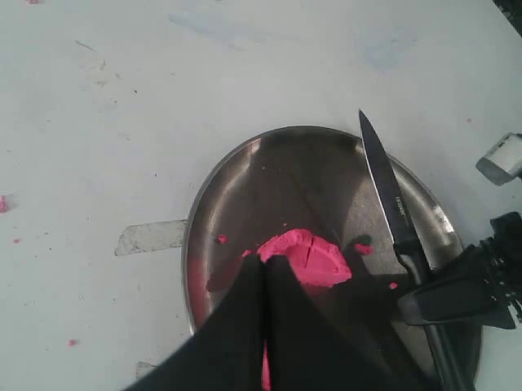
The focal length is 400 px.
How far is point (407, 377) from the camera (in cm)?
30.5
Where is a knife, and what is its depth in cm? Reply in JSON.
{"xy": [410, 254], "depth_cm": 28.2}
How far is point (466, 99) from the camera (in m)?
0.51
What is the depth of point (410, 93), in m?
0.47
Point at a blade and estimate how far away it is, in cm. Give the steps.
Position in the image: (400, 221)
Endpoints: (373, 181), (393, 174)
Apparent size = √((393 - 373)² + (181 - 174)²) = 21 px
Actual size ≈ 1.6 cm
Distance from the camera = focal length · actual size / apparent size = 400 · 1.6 / 21 = 30.5 cm
